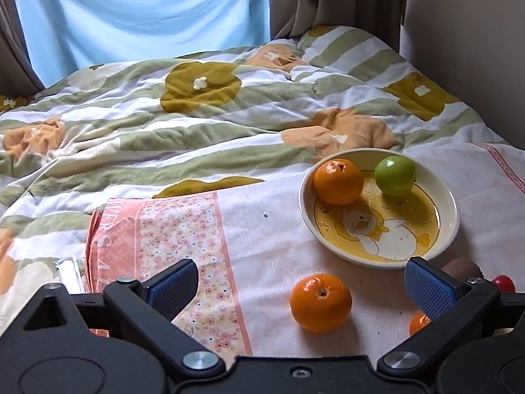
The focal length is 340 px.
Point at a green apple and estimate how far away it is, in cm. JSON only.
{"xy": [394, 173], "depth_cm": 42.0}
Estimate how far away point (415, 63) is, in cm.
144.2
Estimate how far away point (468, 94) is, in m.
1.179
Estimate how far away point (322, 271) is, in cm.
37.0
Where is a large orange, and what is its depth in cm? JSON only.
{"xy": [320, 302], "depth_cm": 29.7}
